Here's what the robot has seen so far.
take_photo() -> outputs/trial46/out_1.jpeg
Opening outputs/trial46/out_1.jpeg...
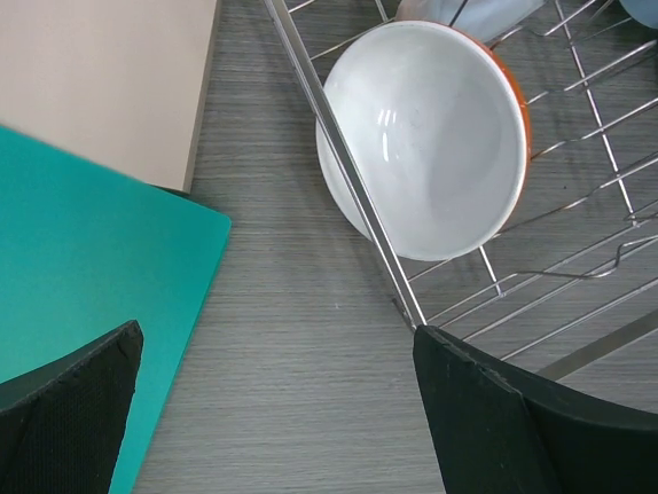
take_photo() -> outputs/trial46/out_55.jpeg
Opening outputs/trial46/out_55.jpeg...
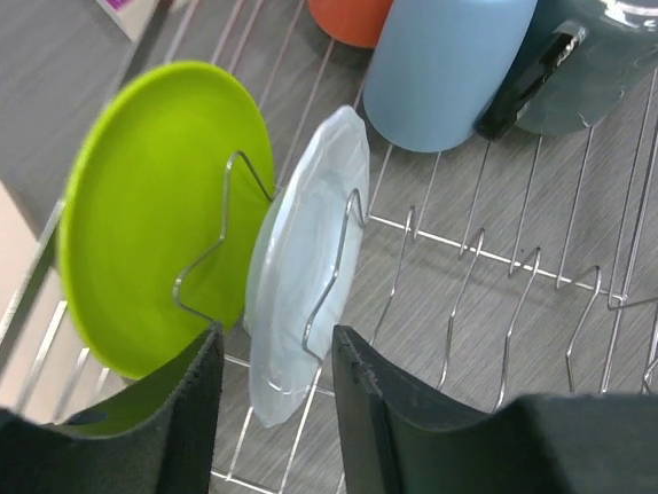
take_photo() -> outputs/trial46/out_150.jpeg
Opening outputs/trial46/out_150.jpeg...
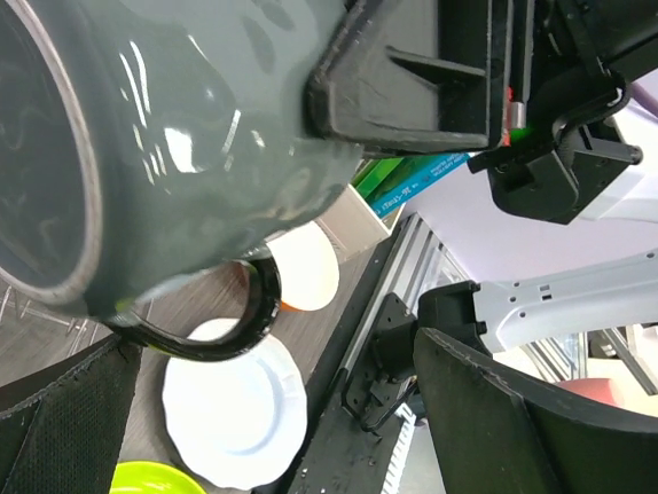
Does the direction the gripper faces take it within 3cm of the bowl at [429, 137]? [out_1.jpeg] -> no
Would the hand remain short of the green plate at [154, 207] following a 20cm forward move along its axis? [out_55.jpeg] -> no
